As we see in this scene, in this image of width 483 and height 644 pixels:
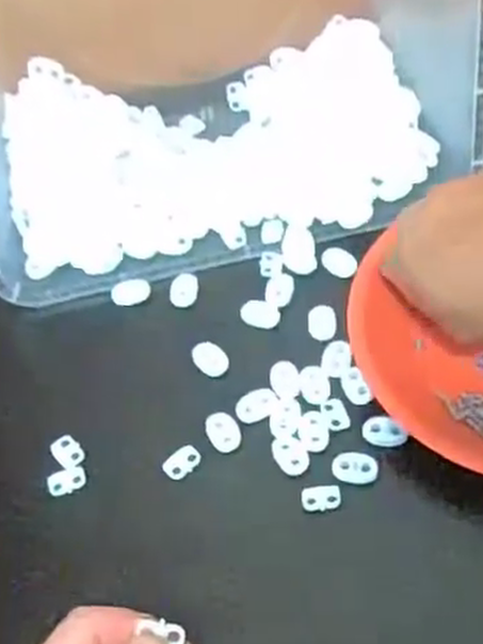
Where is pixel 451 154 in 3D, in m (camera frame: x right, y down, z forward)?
(0.130, -0.104, 0.504)

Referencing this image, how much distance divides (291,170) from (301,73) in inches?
3.31

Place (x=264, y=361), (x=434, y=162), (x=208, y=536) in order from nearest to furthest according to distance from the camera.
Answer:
1. (x=208, y=536)
2. (x=264, y=361)
3. (x=434, y=162)

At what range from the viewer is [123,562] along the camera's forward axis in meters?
0.391

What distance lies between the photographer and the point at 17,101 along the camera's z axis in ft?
1.753

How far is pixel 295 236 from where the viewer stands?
489 millimetres

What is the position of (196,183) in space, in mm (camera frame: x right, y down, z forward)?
(-28, -87, 522)

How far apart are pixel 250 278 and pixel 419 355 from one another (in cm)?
11.7

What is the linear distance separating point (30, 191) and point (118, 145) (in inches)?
2.66

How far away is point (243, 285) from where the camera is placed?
481mm

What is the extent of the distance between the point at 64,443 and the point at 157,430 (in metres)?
0.049

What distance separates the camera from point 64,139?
0.535 meters

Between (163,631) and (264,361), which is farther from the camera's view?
(264,361)

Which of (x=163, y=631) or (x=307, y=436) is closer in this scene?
(x=163, y=631)

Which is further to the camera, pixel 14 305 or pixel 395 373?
pixel 14 305

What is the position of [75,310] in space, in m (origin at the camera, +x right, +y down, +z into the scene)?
(-0.097, -0.006, 0.480)

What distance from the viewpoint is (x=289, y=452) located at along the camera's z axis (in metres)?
0.406

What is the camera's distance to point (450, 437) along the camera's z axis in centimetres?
39.1

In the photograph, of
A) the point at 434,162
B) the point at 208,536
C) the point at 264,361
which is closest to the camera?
the point at 208,536

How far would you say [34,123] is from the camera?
0.533 metres

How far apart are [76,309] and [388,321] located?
18.3 centimetres

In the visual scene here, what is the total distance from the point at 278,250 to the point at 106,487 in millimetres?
175

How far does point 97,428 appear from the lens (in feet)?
1.417
